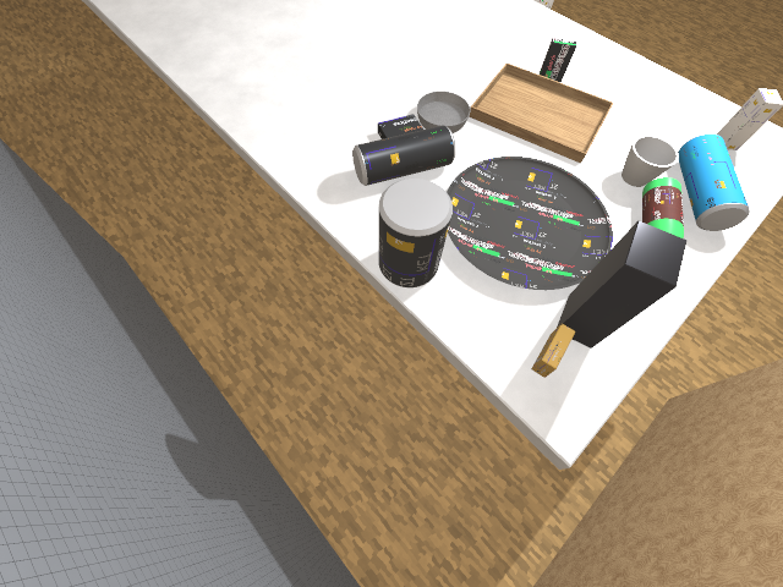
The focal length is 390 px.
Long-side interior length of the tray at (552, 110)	18 cm
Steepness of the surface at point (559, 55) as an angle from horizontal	90 deg
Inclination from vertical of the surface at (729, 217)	0 deg
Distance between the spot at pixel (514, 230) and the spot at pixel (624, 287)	19 cm
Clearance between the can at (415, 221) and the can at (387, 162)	9 cm
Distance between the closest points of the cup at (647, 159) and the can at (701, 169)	3 cm
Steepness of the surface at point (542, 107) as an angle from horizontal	0 deg
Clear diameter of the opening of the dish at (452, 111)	8 cm
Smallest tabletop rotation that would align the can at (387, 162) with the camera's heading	66 deg
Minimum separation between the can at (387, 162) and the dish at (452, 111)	3 cm
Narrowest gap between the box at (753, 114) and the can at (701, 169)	5 cm
